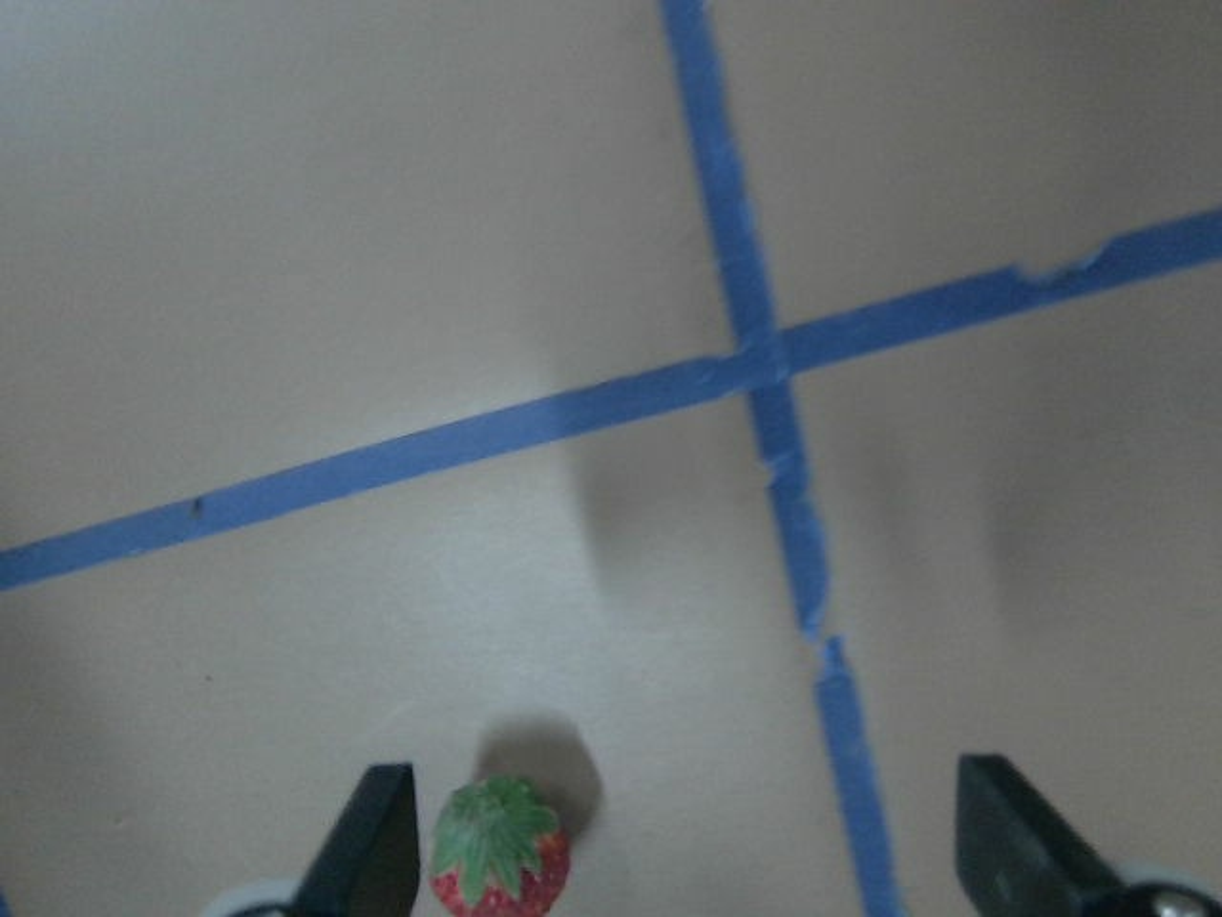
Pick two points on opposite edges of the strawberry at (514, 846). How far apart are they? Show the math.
True size ≈ 3.1 cm
Endpoints: (432, 846), (568, 846)
Apparent size = 568 - 432 = 136 px
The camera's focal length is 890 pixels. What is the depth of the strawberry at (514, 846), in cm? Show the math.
Distance from the camera = focal length × true size / apparent size = 890 × 3.1 / 136 = 20.3 cm
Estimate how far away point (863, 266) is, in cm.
18.4
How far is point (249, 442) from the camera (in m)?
0.209
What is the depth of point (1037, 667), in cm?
19.3
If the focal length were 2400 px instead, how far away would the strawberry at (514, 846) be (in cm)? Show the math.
Distance from the camera = focal length × true size / apparent size = 2400 × 3.1 / 136 = 54.7 cm
